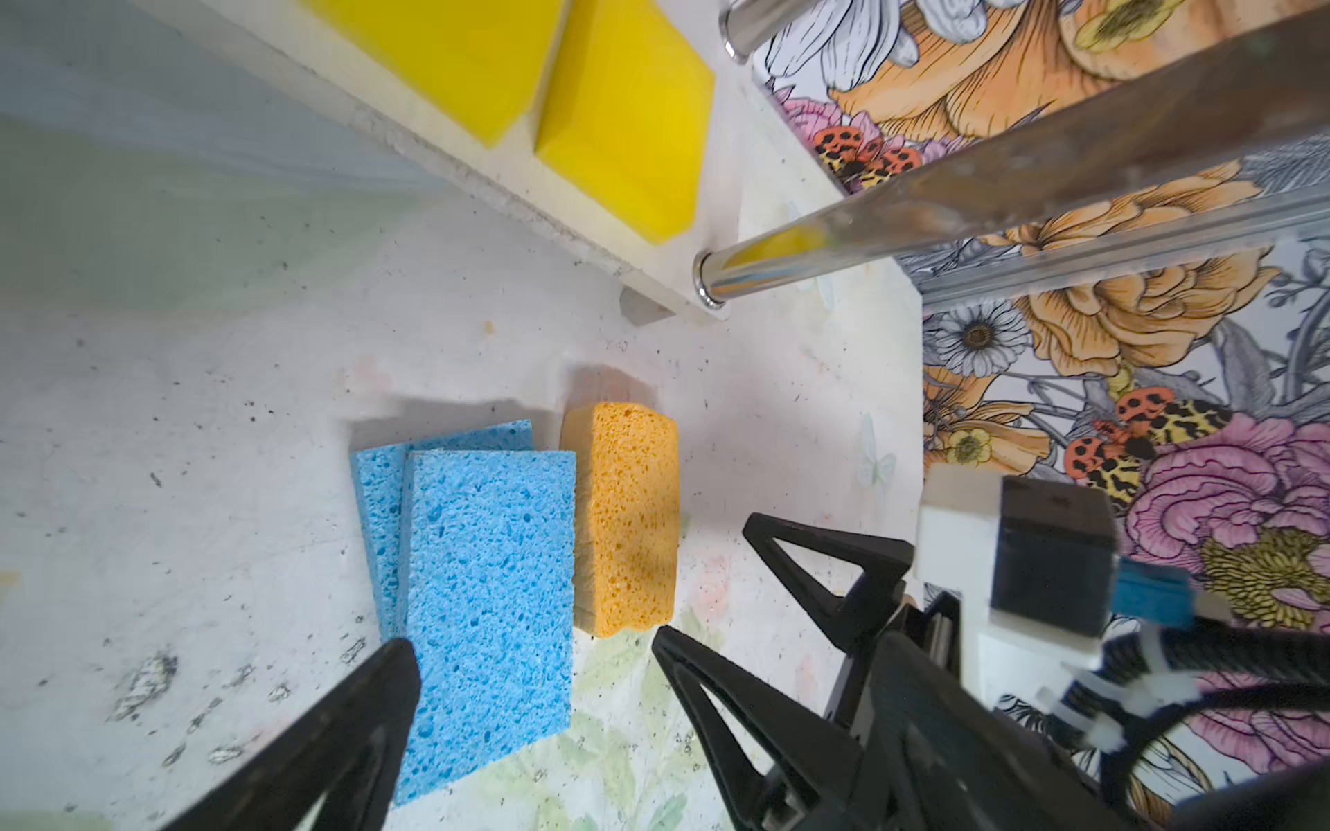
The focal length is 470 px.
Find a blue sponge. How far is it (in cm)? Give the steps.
Location: (487, 509)
Edges: (401, 625), (572, 629)
Size in the image = sqrt((572 - 401)**2 + (629 - 625)**2) = 171 px
Real size ~ 7.5 cm
Depth = focal length * real size / size in the image = 470 * 7.5 / 171 = 20.6 cm
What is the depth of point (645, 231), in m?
0.223
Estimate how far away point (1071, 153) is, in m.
0.152
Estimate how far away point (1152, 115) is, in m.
0.141
